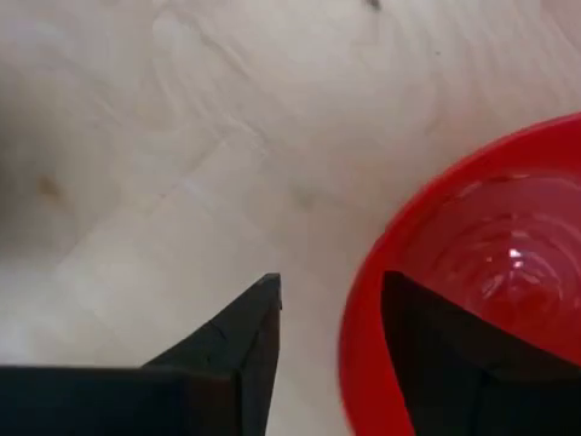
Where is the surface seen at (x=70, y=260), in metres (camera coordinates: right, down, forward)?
(-0.087, 0.017, 0.154)

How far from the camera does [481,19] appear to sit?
11.8cm

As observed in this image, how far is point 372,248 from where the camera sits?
5.43 inches

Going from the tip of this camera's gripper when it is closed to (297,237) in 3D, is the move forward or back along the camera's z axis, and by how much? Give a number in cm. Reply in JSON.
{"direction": "forward", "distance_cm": 3.2}

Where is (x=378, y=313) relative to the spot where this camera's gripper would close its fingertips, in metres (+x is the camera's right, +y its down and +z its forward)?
(0.021, 0.015, 0.032)

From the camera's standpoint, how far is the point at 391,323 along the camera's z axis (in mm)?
95

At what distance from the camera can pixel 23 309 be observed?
0.16 metres

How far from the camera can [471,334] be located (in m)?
0.07

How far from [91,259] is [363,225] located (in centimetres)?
10.6

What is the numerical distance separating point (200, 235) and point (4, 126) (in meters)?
0.08

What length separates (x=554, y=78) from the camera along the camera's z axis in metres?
0.12

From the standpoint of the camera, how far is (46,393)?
35mm

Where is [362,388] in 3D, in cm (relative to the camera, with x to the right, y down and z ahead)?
(2.7, 6.3, 14.6)

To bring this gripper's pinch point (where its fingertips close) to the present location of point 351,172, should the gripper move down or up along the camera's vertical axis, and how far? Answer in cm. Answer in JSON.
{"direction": "up", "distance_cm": 3.4}

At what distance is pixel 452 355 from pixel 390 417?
0.306 ft

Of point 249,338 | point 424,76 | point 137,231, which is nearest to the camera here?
point 249,338

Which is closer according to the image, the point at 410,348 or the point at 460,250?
the point at 410,348

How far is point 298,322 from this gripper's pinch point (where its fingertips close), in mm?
45

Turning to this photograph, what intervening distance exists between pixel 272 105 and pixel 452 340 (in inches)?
3.68

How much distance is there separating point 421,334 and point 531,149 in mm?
81

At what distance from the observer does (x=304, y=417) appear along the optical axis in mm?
158

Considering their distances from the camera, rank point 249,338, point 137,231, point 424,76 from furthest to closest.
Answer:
point 137,231
point 424,76
point 249,338

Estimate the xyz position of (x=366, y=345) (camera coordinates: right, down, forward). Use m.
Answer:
(0.028, 0.047, 0.144)

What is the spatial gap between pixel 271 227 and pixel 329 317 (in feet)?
0.13

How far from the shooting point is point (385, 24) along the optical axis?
122 mm

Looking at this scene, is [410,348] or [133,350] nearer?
[410,348]
